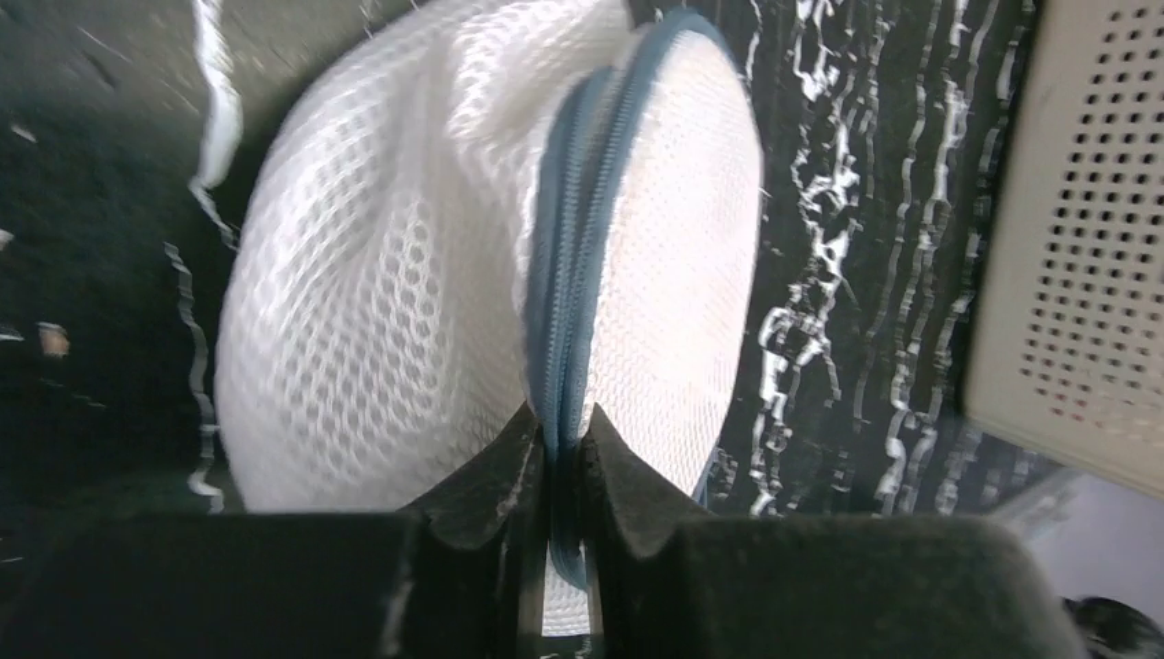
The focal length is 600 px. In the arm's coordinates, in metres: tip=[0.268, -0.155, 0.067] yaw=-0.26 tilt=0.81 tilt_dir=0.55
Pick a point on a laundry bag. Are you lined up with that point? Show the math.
Laundry bag: at (494, 261)
Spot straight below the gripper: (467, 350)
Error right in the image ≈ -0.032 m (measured in the arm's xy plane; from this camera angle, the point appears right of the landing spot)
Error up in the image ≈ 0.045 m
Image right, in the arm's axes = (cos(yaw), sin(yaw)) = (cos(-0.26), sin(-0.26)) = (0.966, -0.257)
Image up, in the arm's axes = (-sin(yaw), cos(yaw)) = (0.257, 0.966)
Move = error right × image right + error up × image up = -0.032 × (0.966, -0.257) + 0.045 × (0.257, 0.966) = (-0.019, 0.052) m
Target = tip + move = (0.268, -0.155) + (-0.019, 0.052) = (0.249, -0.103) m
Distance to move = √((-0.019)² + 0.052²) = 0.055 m
Lined up (within 0.02 m)? 0.055 ≥ 0.02, so no
